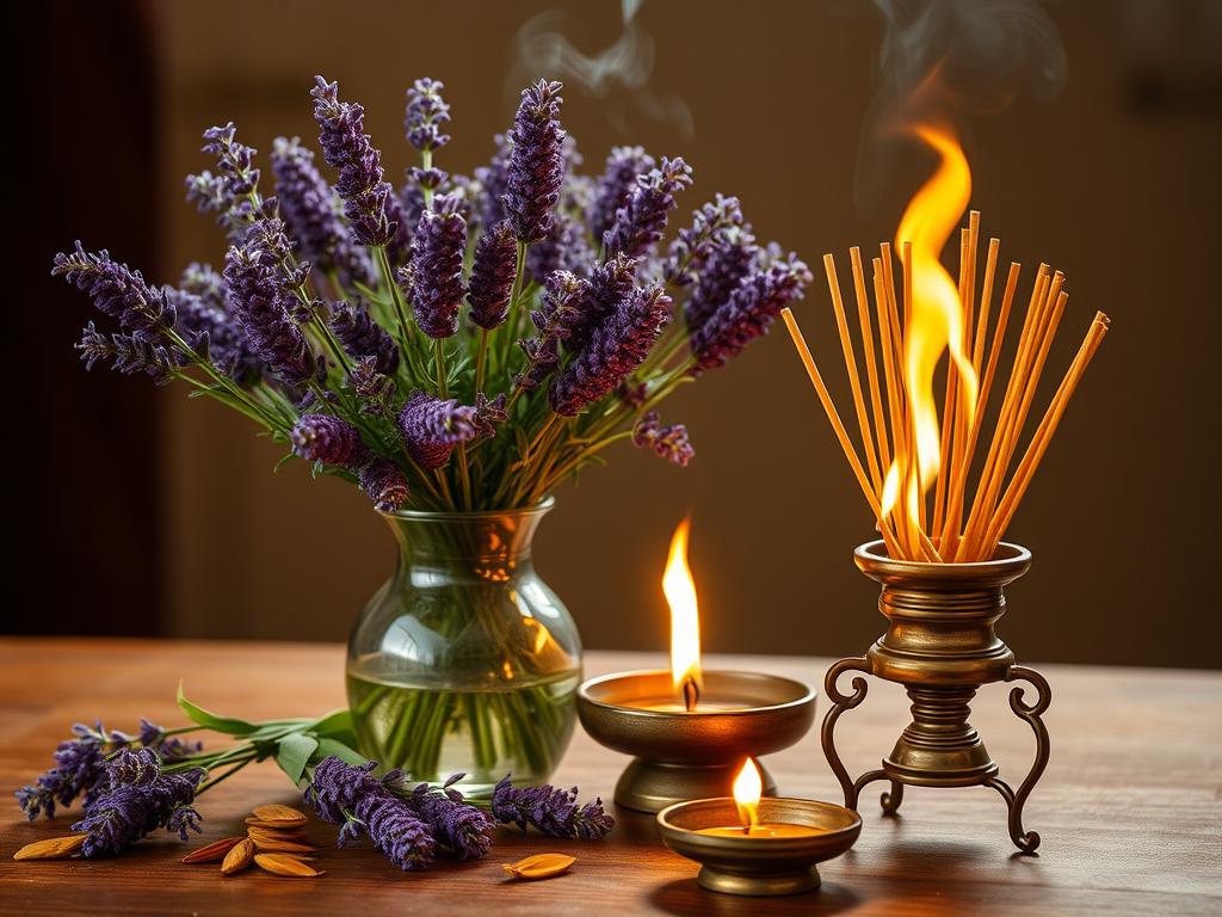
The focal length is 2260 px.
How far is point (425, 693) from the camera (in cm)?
109.3
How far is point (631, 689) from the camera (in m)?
1.144
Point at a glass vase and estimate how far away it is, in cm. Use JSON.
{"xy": [464, 653], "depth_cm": 109.3}
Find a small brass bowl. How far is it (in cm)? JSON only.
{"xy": [692, 734], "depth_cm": 106.5}
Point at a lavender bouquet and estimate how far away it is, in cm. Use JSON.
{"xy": [450, 346], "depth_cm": 113.7}
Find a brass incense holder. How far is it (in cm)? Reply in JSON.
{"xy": [943, 677], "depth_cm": 103.6}
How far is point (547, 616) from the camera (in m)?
1.125
